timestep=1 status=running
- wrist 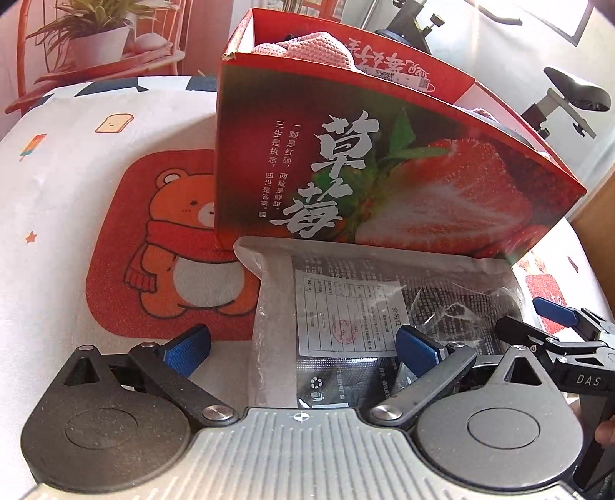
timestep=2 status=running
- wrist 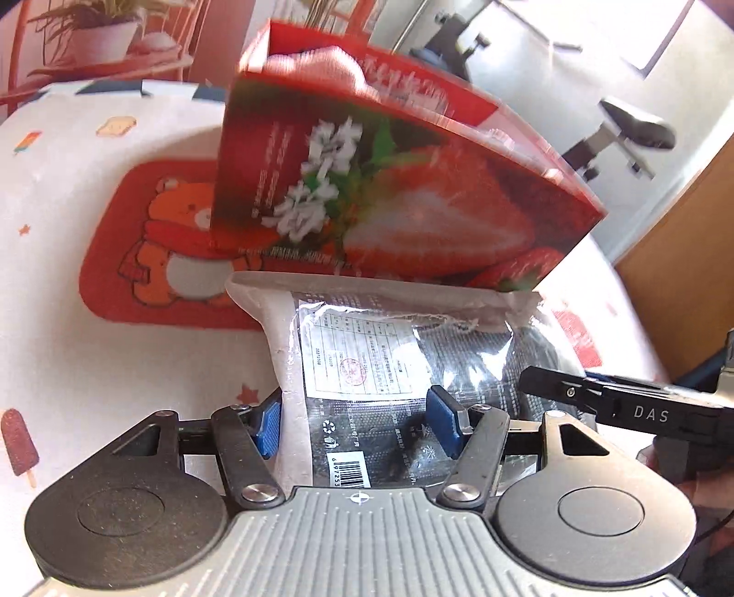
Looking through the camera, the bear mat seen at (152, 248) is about 20 cm away.
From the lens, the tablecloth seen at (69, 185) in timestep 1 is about 19 cm away.
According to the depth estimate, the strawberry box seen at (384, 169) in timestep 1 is 14 cm from the camera.
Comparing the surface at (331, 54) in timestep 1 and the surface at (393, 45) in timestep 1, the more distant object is the surface at (393, 45) in timestep 1.
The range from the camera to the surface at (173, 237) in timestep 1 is 19 cm.
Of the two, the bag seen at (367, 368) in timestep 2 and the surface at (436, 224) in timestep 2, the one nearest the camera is the bag seen at (367, 368) in timestep 2.
